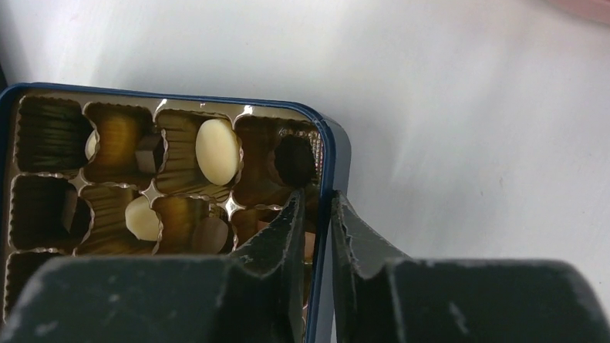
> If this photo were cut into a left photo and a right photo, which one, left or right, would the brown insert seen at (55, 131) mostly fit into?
left
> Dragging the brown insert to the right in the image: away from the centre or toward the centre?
toward the centre
